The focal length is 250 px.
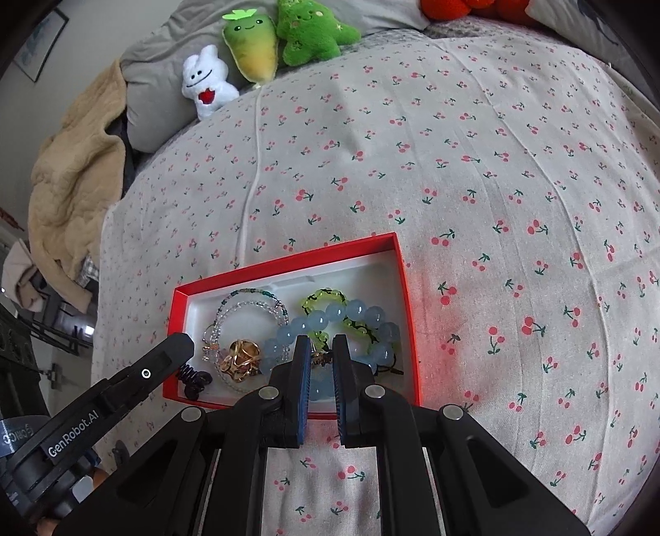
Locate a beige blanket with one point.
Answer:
(74,173)

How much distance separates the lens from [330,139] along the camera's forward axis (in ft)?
0.83

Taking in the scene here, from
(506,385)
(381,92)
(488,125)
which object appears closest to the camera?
(506,385)

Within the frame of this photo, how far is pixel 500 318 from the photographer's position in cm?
13.2

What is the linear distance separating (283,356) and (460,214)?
0.16 metres

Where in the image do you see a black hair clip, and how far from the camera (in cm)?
(193, 381), 15.4 cm

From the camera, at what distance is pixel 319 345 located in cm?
13.9

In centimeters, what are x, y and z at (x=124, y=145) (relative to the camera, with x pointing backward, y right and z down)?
(-57.7, -67.8, -45.5)

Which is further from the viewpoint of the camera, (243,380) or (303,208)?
(303,208)

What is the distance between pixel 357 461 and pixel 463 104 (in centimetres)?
34.9

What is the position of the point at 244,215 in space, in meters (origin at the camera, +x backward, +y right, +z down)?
(-0.261, -0.085, -0.068)

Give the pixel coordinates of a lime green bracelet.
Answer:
(324,297)

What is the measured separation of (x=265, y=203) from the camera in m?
0.25

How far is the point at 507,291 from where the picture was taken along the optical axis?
0.14m

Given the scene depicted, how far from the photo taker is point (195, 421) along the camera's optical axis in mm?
60

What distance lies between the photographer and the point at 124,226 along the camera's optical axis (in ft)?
1.50

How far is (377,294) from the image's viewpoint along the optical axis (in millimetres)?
138

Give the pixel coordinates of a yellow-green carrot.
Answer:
(251, 49)

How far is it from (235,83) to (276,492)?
2.297ft

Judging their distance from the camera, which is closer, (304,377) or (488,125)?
(304,377)

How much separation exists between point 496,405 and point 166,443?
0.530 ft

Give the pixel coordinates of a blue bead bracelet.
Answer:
[351,313]
